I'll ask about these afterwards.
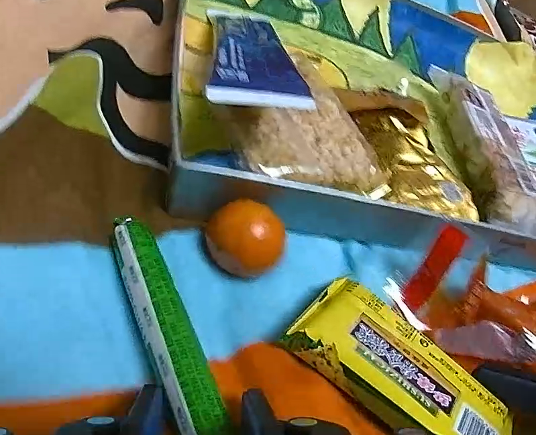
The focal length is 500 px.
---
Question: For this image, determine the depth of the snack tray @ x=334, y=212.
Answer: That's 8.8 in.

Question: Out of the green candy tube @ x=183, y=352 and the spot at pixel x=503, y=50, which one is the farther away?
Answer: I think the spot at pixel x=503, y=50.

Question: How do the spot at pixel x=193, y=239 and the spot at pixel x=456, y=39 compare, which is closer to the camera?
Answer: It looks like the spot at pixel x=193, y=239 is nearer.

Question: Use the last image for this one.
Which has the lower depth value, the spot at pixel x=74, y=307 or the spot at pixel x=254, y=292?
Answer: The nearer one is the spot at pixel x=74, y=307.

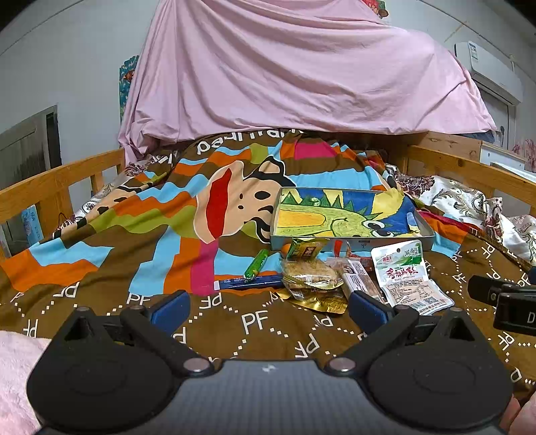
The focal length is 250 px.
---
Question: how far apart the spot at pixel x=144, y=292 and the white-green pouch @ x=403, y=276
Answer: Roughly 15.2 in in a straight line.

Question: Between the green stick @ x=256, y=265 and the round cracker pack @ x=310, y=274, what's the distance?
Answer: 4.0 in or so.

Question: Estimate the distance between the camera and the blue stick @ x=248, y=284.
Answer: I'd estimate 14.0 in.

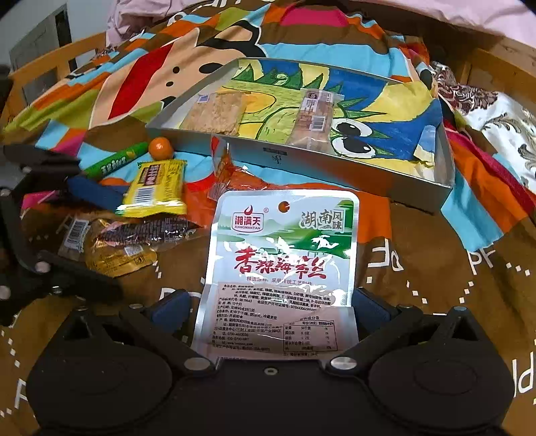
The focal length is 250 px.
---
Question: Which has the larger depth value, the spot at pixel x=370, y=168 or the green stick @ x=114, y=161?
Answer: The green stick @ x=114, y=161 is further away.

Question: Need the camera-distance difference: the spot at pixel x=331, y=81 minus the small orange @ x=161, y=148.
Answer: Around 3.7 in, I think.

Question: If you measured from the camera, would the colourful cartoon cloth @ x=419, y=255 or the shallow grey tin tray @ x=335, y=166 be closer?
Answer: The colourful cartoon cloth is closer.

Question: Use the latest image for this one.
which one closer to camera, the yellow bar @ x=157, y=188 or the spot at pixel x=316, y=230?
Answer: The spot at pixel x=316, y=230 is closer to the camera.

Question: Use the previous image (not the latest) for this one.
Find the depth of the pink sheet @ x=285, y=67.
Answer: It's 30.5 in away.

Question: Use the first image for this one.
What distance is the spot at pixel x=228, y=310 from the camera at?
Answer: Approximately 7.6 in.

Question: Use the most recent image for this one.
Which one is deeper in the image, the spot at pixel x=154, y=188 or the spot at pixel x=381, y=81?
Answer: The spot at pixel x=381, y=81 is further away.

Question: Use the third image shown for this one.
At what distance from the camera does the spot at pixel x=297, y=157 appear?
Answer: 8.5 in from the camera.

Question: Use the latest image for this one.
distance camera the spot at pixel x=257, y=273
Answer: Approximately 6.1 in.

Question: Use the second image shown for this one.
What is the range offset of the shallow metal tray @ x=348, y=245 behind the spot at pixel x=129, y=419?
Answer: Roughly 15.6 in farther from the camera.

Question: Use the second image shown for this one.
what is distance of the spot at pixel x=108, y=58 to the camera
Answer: It's roughly 33.6 in from the lens.

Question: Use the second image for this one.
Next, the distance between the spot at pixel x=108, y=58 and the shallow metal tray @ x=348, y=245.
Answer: My estimate is 56.6 in.

